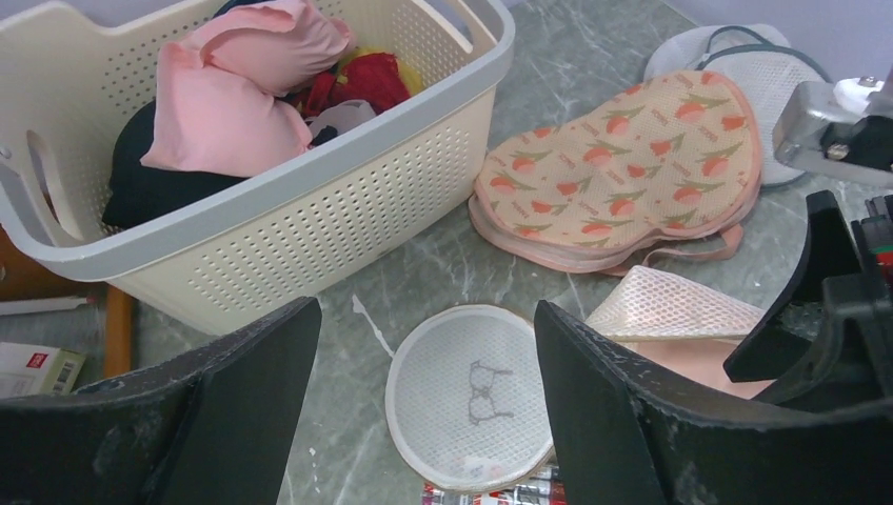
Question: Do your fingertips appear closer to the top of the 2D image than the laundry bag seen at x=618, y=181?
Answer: No.

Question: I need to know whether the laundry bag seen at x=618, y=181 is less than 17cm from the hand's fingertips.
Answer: No.

